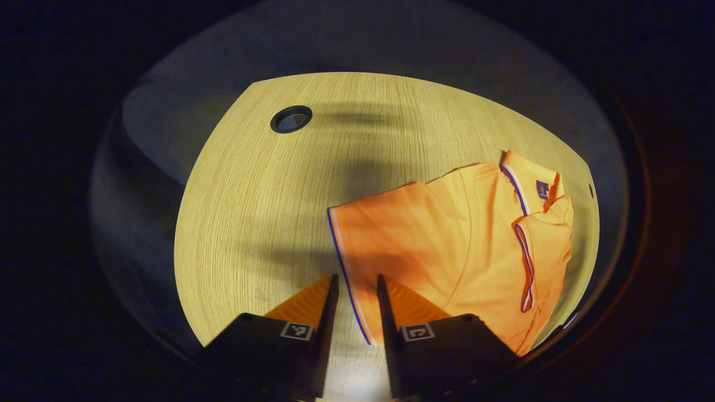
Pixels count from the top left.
How far back from the lens is the spot at pixel x=358, y=103?
217 mm
What's the distance from my viewpoint to the spot at pixel x=275, y=204?
182 mm
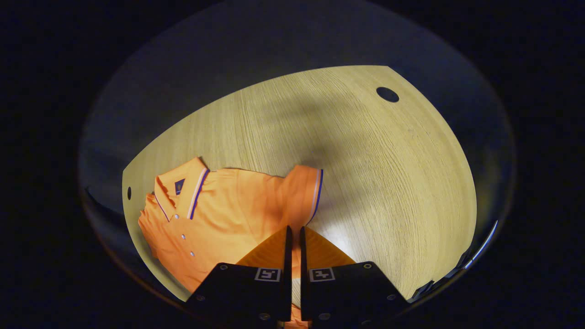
How far back from the lens is the spot at pixel x=210, y=236?
186 mm
What's the distance from my viewpoint to the spot at pixel x=347, y=126?
217 mm
